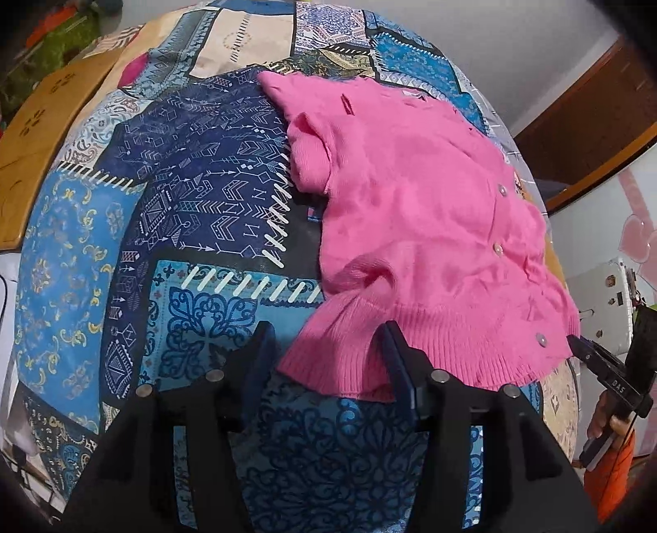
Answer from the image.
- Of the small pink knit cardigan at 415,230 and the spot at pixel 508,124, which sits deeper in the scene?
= spot at pixel 508,124
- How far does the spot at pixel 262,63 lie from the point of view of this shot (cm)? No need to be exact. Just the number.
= 32
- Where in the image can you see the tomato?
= not visible
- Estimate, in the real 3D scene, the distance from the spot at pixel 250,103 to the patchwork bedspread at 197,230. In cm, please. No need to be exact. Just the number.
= 14
